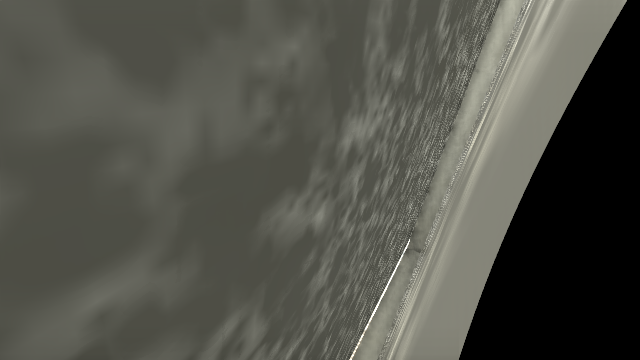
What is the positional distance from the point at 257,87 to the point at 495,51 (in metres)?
1.73

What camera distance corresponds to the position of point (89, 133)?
0.08 m

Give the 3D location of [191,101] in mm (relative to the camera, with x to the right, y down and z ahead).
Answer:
(-50, -31, 109)

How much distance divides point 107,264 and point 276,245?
123 millimetres

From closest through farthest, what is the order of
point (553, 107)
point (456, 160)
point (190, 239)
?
point (553, 107)
point (190, 239)
point (456, 160)

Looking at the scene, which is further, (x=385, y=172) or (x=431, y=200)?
(x=431, y=200)

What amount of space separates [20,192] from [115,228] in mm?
30

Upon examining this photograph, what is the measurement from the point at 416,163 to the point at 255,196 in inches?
27.38

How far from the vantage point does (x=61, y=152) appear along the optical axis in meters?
0.08

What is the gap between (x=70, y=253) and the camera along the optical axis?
9.0cm

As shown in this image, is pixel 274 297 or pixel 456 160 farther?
pixel 456 160

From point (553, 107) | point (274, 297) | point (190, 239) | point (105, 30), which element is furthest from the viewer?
point (274, 297)

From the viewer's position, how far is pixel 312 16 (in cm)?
15.4

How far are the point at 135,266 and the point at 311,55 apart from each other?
0.14m

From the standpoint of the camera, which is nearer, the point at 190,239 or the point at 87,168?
the point at 87,168

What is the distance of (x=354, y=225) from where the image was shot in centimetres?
41.1

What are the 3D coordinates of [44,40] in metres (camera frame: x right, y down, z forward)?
(-0.067, -0.034, 0.068)

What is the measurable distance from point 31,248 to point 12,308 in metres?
0.02

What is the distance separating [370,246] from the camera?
0.60 metres

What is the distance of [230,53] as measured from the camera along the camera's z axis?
0.12m

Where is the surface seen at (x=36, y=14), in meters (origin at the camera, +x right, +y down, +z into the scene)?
(-0.067, -0.039, 0.066)

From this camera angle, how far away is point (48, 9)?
0.219 ft

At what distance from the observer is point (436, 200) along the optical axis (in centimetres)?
185.2
